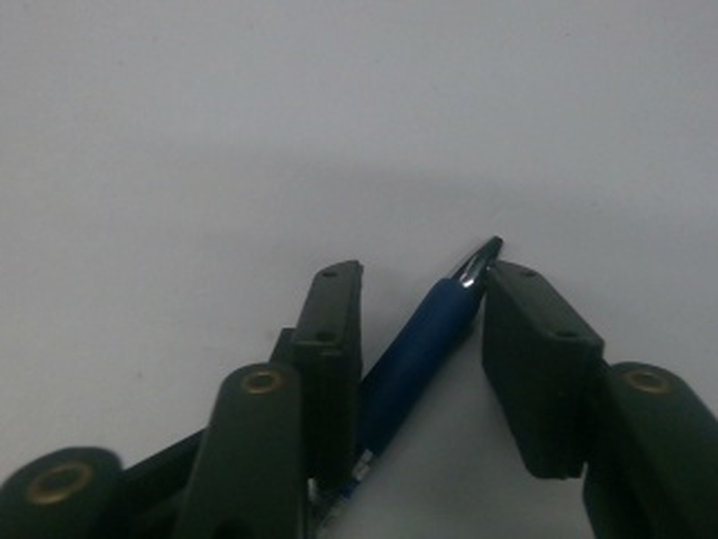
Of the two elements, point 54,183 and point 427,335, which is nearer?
point 427,335

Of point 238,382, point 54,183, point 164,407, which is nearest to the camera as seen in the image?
point 238,382

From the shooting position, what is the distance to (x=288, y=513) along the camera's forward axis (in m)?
0.048

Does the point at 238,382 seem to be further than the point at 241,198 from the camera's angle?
No

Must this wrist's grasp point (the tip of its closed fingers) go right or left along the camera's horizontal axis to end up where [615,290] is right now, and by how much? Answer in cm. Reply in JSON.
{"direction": "right", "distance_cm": 4.8}

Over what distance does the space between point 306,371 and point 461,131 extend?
0.086 metres

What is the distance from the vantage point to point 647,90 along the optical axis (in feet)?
0.437

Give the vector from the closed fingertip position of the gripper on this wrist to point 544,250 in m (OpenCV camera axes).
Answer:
(0.033, -0.011, 0.004)

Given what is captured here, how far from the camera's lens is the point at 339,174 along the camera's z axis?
4.93 inches

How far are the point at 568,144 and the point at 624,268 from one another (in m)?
0.036

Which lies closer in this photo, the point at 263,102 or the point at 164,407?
the point at 164,407

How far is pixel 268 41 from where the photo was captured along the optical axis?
0.468ft

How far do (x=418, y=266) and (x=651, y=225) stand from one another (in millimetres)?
59

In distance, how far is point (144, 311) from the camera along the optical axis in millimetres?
112

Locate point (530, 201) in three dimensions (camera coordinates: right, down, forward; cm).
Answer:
(4.3, -1.7, 12.1)

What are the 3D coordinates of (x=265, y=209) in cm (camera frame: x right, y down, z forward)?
(-2.3, -1.5, 12.2)

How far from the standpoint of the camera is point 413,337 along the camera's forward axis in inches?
4.17

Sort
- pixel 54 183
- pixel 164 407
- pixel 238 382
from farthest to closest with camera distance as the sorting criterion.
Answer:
pixel 54 183 > pixel 164 407 > pixel 238 382

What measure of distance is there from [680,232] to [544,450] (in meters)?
0.077

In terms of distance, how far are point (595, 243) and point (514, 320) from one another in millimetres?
52

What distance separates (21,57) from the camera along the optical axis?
0.467ft

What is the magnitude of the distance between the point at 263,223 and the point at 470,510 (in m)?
0.078

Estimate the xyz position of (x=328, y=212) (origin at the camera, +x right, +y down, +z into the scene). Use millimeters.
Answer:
(-7, -14, 121)

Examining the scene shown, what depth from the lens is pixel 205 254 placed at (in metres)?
0.117

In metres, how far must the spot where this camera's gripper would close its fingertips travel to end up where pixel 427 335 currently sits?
0.011

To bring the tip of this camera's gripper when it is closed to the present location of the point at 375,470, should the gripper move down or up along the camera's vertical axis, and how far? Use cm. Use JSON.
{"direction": "down", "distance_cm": 3.4}

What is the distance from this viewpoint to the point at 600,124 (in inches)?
5.09
